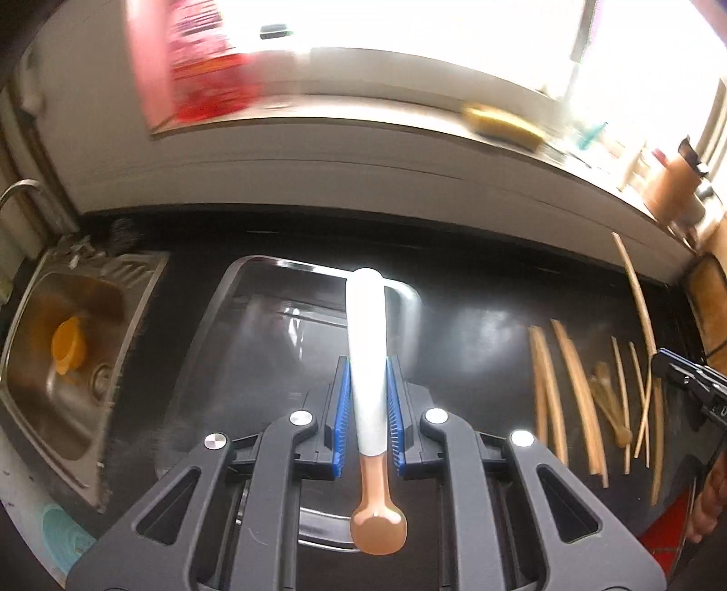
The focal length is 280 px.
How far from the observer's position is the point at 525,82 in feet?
0.813

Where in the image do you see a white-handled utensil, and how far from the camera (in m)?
[368, 355], 0.118 m

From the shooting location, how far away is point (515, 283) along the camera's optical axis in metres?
0.374

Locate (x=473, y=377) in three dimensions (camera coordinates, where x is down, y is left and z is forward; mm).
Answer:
(88, -122, 287)

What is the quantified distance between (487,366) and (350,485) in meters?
0.199

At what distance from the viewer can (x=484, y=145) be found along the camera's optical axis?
254mm

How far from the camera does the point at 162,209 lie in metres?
0.350

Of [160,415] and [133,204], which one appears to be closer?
[160,415]

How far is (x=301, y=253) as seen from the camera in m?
0.361

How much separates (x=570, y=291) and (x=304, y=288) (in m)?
0.425

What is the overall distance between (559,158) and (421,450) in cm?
37.9

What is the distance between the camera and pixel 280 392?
0.252 metres

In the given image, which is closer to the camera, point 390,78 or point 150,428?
point 150,428

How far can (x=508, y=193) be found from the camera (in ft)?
0.987

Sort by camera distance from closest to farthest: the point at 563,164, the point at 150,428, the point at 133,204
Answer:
1. the point at 150,428
2. the point at 563,164
3. the point at 133,204

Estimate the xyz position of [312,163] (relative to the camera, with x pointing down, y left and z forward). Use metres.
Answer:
(-0.157, 0.061, 0.296)

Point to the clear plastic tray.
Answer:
(255, 328)

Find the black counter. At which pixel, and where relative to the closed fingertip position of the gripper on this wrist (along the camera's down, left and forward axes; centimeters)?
(477, 282), offset (-5.6, -15.7, 23.4)

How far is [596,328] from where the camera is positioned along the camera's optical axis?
0.348 metres

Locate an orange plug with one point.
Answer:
(68, 353)

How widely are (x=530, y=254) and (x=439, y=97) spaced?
0.880 ft
